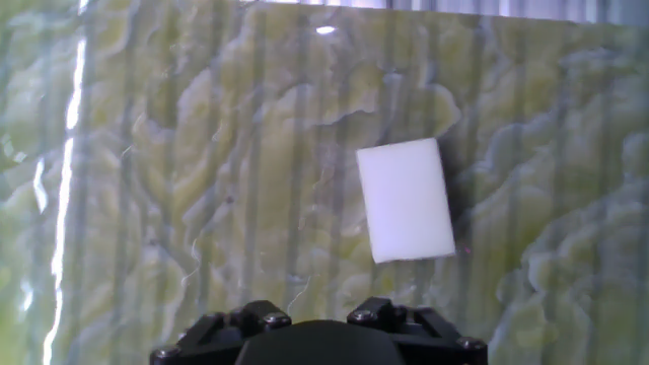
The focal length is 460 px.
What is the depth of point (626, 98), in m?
0.40
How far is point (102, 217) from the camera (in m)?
0.42
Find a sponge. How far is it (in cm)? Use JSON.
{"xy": [400, 166], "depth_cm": 38.0}
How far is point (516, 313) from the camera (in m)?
0.41
